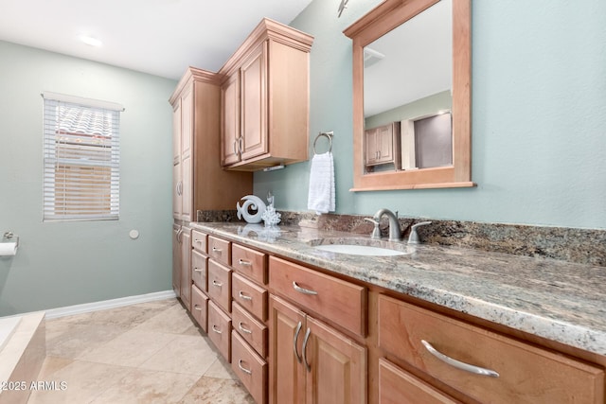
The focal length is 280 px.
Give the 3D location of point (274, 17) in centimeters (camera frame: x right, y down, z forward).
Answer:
(-24, -151, 229)

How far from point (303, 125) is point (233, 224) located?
972 mm

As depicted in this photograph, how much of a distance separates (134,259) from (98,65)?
82.4 inches

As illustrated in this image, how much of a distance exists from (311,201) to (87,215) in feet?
8.24

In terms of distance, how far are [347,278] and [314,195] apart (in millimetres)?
1028

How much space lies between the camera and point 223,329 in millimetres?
1730

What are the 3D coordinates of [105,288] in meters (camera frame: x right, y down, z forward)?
(-2.08, 0.91, 2.96)

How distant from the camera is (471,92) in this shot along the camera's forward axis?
1.11 metres

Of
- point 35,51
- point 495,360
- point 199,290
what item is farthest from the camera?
point 35,51

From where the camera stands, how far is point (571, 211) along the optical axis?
87cm

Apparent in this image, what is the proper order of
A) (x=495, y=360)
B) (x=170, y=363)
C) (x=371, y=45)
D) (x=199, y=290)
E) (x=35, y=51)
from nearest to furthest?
(x=495, y=360), (x=371, y=45), (x=170, y=363), (x=199, y=290), (x=35, y=51)

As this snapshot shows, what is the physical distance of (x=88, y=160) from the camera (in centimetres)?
289

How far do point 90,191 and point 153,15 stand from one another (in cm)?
185

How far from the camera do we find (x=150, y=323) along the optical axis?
101 inches

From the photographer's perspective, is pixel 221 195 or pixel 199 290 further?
pixel 221 195

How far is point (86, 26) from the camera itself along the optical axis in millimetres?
2334

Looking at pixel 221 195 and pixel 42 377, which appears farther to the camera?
pixel 221 195

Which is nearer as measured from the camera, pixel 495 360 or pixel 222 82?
pixel 495 360

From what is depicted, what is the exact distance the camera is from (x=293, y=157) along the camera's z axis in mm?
2012

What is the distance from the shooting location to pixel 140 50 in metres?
2.71

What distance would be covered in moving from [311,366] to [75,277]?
2968mm

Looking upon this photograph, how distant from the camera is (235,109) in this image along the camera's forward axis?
7.76 feet

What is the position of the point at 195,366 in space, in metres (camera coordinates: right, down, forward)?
(-0.72, 1.10, 1.87)
